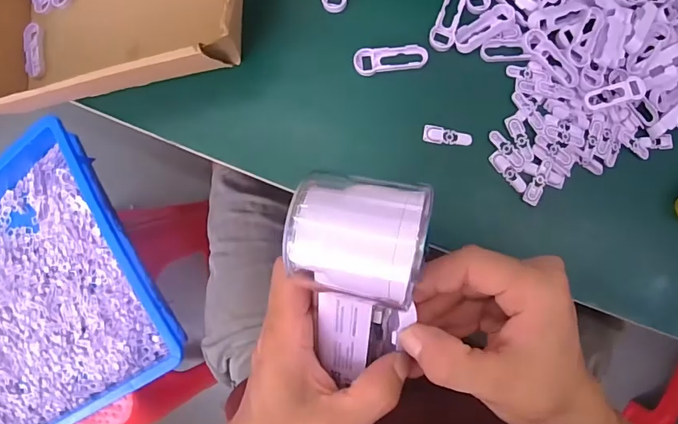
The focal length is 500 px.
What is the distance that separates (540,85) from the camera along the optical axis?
12.86 inches

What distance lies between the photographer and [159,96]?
1.193ft

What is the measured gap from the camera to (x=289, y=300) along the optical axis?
0.252 meters

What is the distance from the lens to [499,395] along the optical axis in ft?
0.734

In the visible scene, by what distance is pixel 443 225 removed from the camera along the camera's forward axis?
1.143 ft

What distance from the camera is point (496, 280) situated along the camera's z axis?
23.4cm

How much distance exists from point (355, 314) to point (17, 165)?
0.603 m

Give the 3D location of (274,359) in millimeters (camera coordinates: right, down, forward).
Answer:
(-32, 75, 242)

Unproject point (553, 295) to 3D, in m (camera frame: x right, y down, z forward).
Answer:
(0.103, 0.041, 0.222)

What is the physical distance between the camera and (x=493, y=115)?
334 millimetres

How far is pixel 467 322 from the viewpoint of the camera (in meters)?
0.274

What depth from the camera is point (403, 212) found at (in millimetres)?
210

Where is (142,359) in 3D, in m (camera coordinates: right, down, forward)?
(-0.263, 0.202, 0.613)
